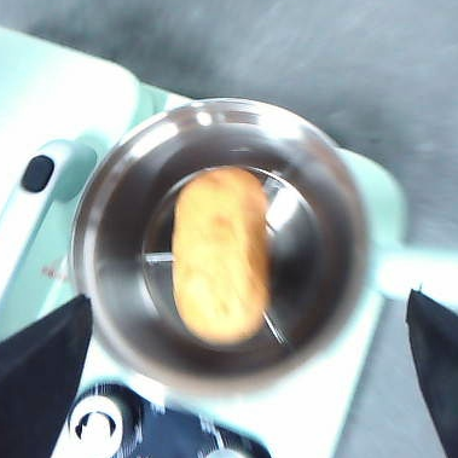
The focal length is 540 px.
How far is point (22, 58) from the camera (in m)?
0.357
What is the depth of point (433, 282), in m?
0.280
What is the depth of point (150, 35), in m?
0.452
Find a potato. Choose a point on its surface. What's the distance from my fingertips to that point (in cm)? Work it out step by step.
Where the fingertips would meet: pixel (253, 311), depth ≈ 12.3 cm
Potato: pixel (219, 236), depth ≈ 27.2 cm
Ahead = object depth − fingertip depth = 27.2 − 12.3 = 14.9 cm
Right of the fingertips ≈ -1.6 cm
Down from the fingertips ≈ -0.2 cm
Distance = √(ahead² + right² + down²) = √(14.9² + (-1.6)² + (-0.2)²) = 15.0 cm
